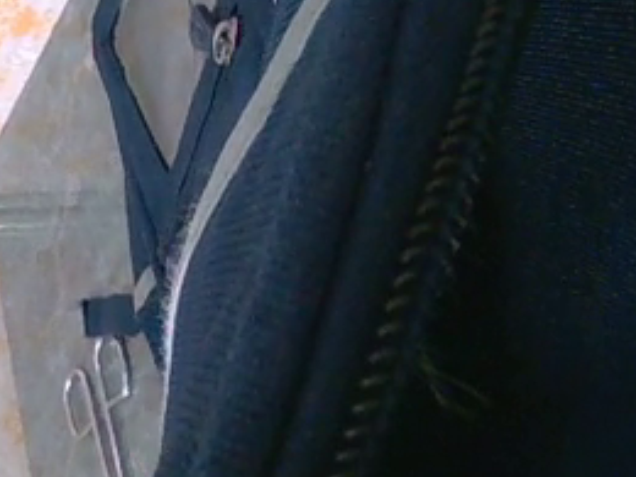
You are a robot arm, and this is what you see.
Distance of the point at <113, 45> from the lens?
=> The depth is 0.363 m.
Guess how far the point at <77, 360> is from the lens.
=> Around 0.629 m.
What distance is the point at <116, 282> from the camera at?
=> Close to 0.569 m.
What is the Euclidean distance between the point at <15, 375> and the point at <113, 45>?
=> Best guess: 0.460 m.
